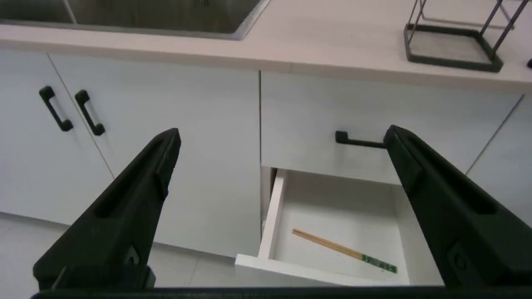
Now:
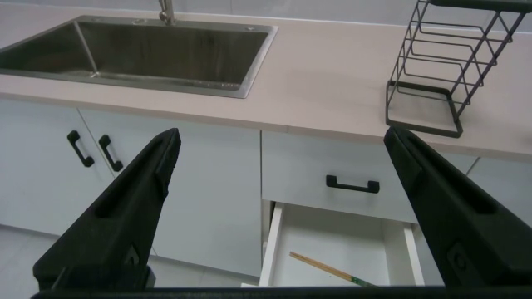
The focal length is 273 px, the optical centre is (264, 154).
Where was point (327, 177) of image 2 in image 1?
[337, 133]
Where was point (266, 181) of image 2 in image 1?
[266, 141]
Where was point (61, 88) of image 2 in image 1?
[29, 32]
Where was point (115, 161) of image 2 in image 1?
[95, 124]
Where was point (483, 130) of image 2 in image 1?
[525, 66]
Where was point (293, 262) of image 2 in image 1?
[296, 240]
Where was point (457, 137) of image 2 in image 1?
[496, 72]
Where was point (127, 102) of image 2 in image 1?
[105, 42]
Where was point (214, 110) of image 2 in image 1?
[205, 48]
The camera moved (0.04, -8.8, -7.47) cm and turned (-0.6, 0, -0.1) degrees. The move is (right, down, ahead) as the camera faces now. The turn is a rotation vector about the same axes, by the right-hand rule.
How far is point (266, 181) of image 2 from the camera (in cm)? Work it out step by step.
Match in image 1: (266, 141)
Lens distortion: small
Corrected for the turn = (266, 141) rotated by (0.6, 0, 0.1) degrees = (266, 138)
Disparity in y = 138 - 181 = -43 px
Pixels from centre = 138 - 154 = -16 px
Depth = (focal length · move down - pixels from centre · move ahead) / disparity = (273 · (-8.8) - (-16) · (-7.47)) / (-43) = (-2402.4 - 119.52) / (-43) = -2521.92 / (-43) = 58.6 cm
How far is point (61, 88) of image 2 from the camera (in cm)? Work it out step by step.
Match in image 1: (29, 32)
Lens distortion: small
Corrected for the turn = (29, 32) rotated by (0.6, 0, 0.1) degrees = (28, 28)
Disparity in y = 28 - 88 = -60 px
Pixels from centre = 28 - 154 = -126 px
Depth = (focal length · move down - pixels from centre · move ahead) / disparity = (273 · (-8.8) - (-126) · (-7.47)) / (-60) = (-2402.4 - 941.22) / (-60) = -3343.62 / (-60) = 55.7 cm
